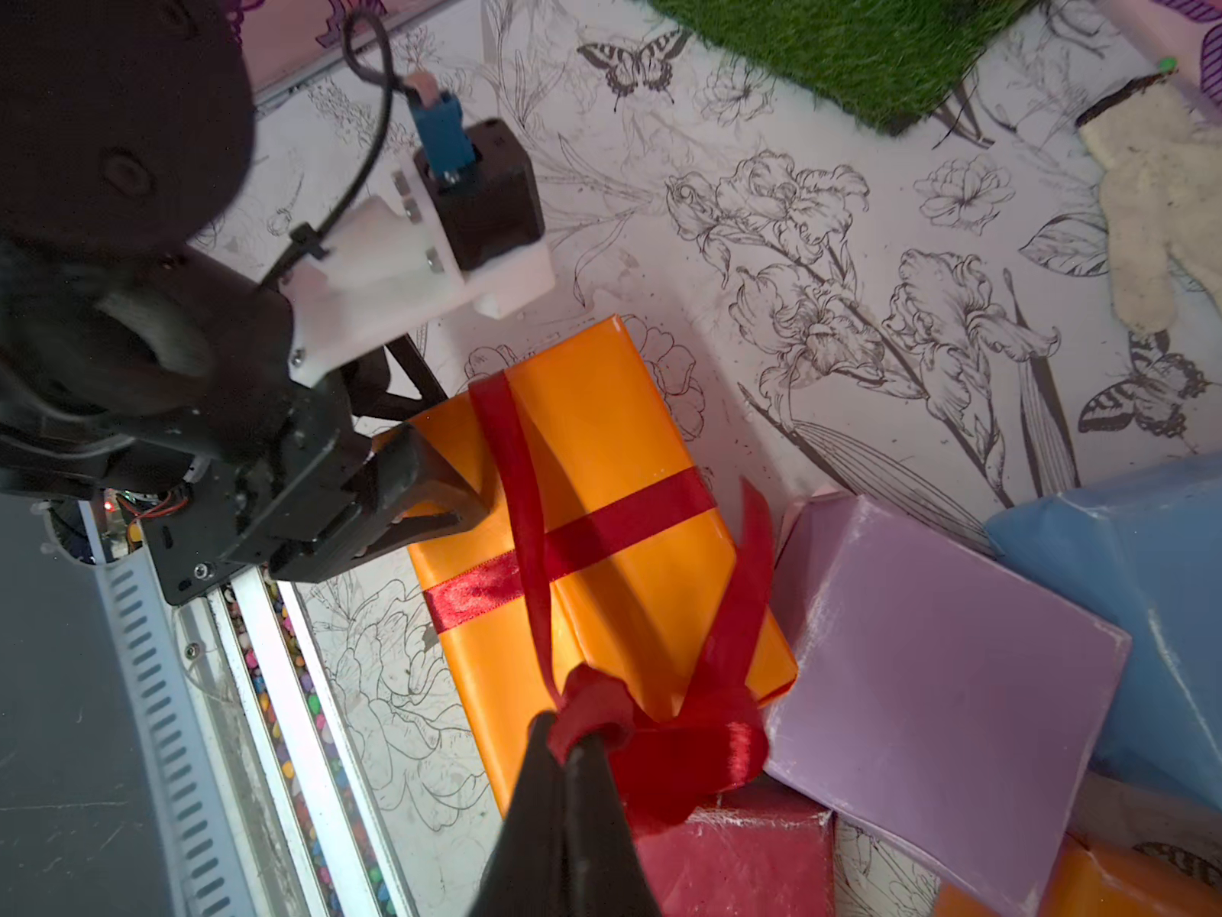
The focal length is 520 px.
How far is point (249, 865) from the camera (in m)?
0.322
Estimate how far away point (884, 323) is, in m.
0.353
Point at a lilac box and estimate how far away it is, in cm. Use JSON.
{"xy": [936, 666], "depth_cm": 24.0}
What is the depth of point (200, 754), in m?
0.338
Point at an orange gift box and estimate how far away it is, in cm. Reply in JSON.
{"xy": [602, 413], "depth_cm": 24.6}
